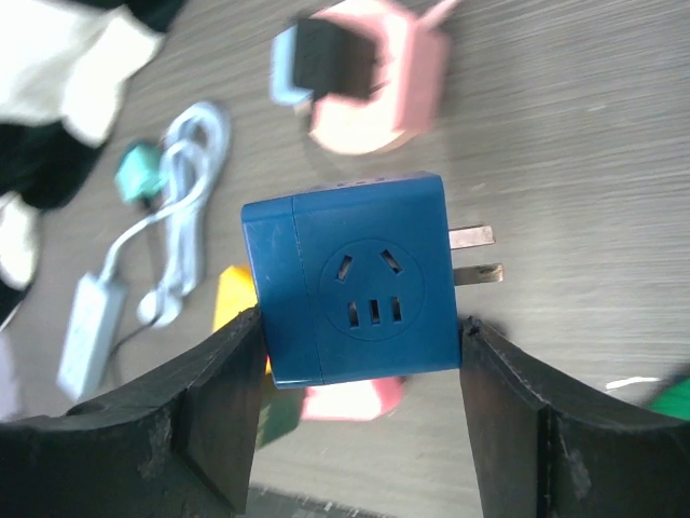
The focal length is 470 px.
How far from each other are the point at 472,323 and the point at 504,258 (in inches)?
8.12

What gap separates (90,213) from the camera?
0.552 metres

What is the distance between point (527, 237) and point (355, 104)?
150 millimetres

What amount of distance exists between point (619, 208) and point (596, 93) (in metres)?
0.072

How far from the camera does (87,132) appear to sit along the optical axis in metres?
0.490

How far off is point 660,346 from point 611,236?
77 millimetres

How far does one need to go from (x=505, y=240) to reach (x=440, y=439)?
0.177 meters

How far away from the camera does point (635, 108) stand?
0.867 feet

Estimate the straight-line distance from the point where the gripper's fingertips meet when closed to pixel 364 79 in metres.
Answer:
0.146

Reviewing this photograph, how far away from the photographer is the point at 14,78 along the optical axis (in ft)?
1.354

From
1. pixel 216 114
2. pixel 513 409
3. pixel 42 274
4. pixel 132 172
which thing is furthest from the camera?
pixel 42 274

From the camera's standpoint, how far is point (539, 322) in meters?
0.318

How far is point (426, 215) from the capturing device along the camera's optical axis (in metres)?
0.128

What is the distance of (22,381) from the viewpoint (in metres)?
0.728

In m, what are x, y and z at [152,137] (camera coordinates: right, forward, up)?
(-0.189, 0.474, 0.120)

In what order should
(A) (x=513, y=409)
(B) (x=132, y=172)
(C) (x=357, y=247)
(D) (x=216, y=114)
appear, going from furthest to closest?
(B) (x=132, y=172) → (D) (x=216, y=114) → (C) (x=357, y=247) → (A) (x=513, y=409)

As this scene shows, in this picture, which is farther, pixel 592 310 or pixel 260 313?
pixel 592 310

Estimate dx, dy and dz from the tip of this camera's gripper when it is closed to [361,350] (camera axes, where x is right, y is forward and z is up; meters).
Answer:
(-0.002, -0.011, -0.007)

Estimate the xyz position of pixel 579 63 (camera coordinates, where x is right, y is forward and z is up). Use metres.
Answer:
(0.143, 0.275, 0.119)

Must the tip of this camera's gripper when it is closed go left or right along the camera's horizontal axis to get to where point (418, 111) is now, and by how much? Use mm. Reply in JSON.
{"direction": "right", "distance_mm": 38}

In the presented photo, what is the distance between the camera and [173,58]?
43.8cm

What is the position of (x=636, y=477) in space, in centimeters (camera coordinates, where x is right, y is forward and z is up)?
(3.3, 5.0, -2.5)

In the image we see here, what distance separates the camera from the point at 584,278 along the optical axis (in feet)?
0.975

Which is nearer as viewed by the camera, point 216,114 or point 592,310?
point 592,310

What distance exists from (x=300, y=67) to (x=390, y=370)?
14.9 centimetres

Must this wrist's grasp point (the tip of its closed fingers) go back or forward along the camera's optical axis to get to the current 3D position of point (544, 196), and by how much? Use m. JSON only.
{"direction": "forward", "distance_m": 0.151}
